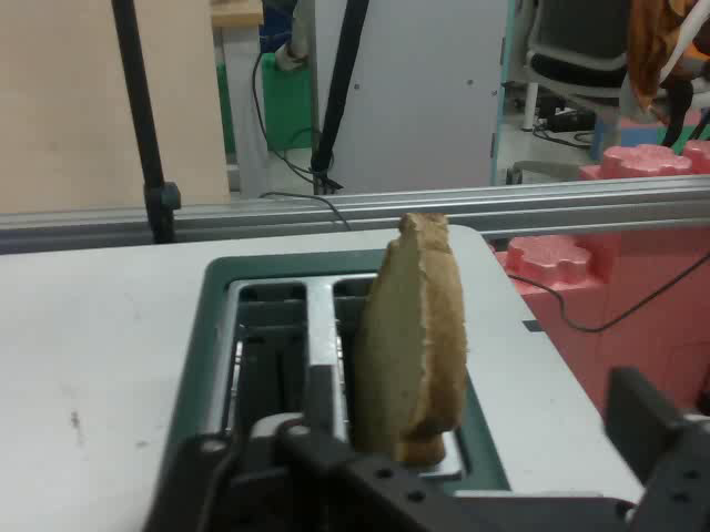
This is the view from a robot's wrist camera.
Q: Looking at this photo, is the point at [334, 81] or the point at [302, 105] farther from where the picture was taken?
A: the point at [302, 105]
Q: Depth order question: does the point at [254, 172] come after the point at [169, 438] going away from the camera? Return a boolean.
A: true
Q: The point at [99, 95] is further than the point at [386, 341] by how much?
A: 26.1 inches
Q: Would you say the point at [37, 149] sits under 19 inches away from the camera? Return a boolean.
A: false
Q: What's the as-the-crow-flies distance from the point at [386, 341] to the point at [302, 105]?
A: 110.1 inches
